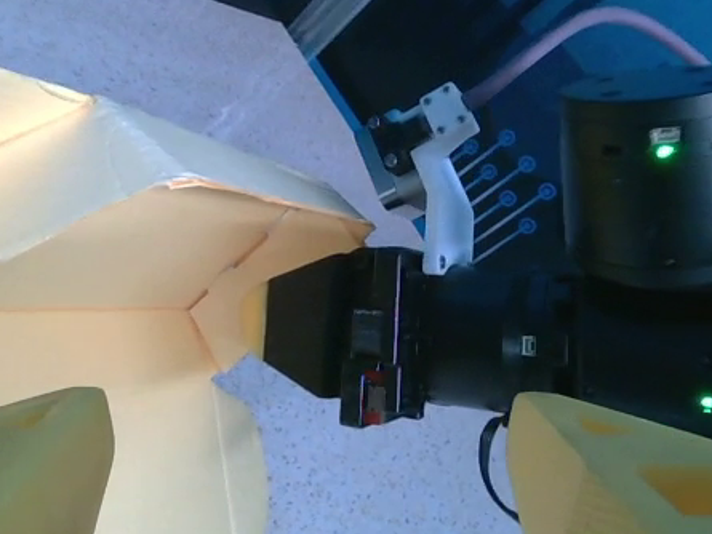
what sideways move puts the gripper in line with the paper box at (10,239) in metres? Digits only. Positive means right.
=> -0.074
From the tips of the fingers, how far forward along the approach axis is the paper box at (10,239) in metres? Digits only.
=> 0.062
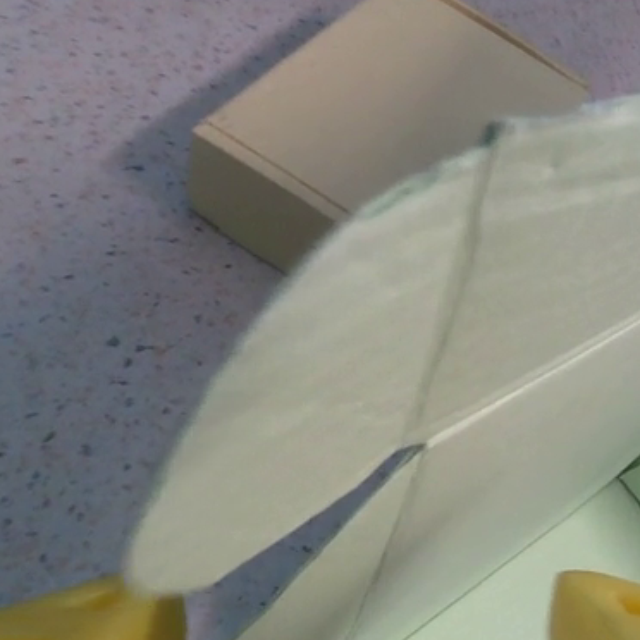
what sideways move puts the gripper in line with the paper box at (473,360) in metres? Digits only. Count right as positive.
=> 0.011
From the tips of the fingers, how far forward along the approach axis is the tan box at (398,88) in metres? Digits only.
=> 0.210
